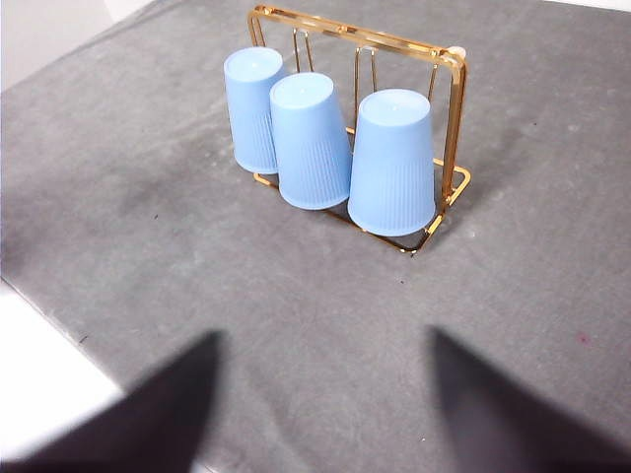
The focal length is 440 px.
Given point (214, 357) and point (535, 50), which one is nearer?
point (214, 357)

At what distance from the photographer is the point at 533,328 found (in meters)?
0.374

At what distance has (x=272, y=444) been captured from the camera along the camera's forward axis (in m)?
0.348

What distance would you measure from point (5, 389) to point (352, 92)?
0.525 metres

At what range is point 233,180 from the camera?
545 millimetres

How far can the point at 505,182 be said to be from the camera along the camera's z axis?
18.77 inches

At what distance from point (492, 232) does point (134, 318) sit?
1.192 feet

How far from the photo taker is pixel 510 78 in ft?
1.917

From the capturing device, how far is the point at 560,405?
0.334 meters

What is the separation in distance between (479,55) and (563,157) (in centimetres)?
22.2

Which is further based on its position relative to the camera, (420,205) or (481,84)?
(481,84)

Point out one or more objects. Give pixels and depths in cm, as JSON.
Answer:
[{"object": "cupholder", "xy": [454, 117], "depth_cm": 36.4}]

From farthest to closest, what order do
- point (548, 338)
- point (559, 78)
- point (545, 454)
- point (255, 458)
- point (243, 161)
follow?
point (559, 78) → point (243, 161) → point (548, 338) → point (255, 458) → point (545, 454)

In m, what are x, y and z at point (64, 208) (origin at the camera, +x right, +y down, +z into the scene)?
(-0.323, -0.033, 0.558)

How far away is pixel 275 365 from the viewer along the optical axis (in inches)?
15.28

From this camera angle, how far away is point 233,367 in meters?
0.393

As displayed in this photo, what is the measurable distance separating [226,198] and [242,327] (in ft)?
0.575

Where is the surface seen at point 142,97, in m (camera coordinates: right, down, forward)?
(-0.281, -0.215, 0.693)
